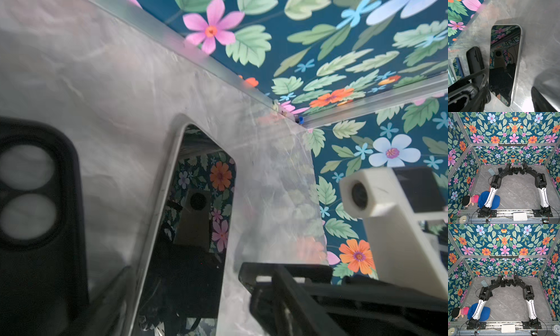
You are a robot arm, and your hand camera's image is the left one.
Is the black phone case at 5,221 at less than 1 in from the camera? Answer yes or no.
no

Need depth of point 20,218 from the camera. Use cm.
about 6.3 cm

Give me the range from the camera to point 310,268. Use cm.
about 15.2 cm

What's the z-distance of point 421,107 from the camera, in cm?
about 48.8 cm

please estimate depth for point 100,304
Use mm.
about 61 mm

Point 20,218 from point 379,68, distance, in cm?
about 49.6 cm

